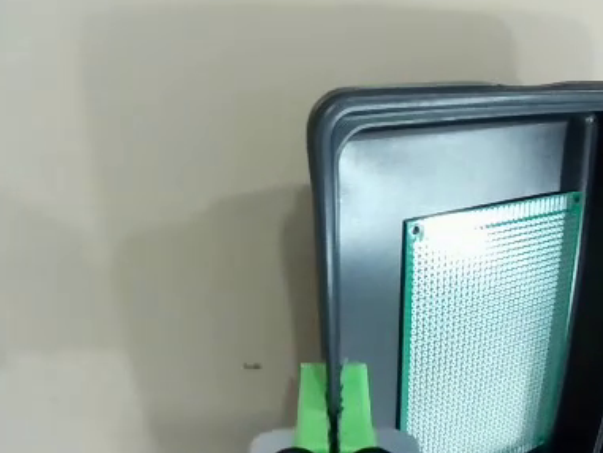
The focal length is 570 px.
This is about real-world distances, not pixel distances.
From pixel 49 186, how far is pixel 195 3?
0.217 ft

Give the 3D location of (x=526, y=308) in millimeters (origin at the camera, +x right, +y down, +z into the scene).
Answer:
(74, 27, 177)

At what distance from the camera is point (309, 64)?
170 millimetres

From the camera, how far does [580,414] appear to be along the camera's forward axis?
19.1 centimetres

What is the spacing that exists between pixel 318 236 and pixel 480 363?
3.67 inches

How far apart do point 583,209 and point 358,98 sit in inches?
4.17

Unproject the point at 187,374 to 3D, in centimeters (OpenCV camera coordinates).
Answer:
(-3.8, 4.8, 18.0)

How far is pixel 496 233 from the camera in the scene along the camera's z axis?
163 millimetres

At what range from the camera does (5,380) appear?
15.8 centimetres

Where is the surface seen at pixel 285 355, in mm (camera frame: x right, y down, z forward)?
(-6, 44, 191)

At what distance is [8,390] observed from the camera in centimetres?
16.0

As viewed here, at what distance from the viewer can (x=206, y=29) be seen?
6.15 inches

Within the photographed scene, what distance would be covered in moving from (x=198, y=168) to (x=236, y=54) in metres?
0.035

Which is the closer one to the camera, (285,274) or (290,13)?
(290,13)

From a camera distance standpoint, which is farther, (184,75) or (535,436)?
(535,436)

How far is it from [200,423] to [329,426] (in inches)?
3.01

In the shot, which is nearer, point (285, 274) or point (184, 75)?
point (184, 75)

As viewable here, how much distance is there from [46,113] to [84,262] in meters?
0.044

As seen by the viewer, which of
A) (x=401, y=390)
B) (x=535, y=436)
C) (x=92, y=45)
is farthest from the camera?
(x=535, y=436)

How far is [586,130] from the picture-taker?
0.164 metres

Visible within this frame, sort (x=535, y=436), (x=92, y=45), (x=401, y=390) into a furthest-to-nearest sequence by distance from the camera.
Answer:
(x=535, y=436), (x=401, y=390), (x=92, y=45)

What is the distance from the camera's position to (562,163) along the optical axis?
166 mm

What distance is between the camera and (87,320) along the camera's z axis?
16.4cm
